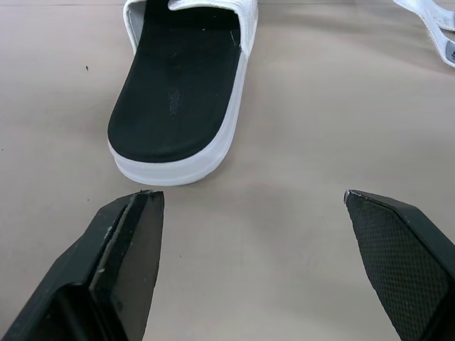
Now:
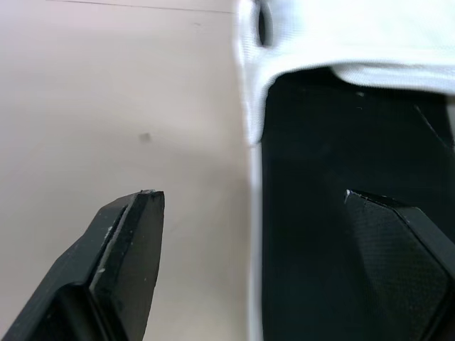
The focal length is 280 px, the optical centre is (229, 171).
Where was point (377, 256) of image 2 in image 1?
on the gripper
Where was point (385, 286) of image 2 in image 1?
on the gripper
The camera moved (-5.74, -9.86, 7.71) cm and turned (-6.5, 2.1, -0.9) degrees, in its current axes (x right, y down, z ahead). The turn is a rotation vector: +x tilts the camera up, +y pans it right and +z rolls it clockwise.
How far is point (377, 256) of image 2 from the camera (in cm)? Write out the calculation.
Same point in image 1: it moves with the camera, so can't triangulate
Estimated depth ≈ 7.9 cm
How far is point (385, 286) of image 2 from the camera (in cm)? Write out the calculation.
Same point in image 1: it moves with the camera, so can't triangulate
Estimated depth ≈ 7.4 cm
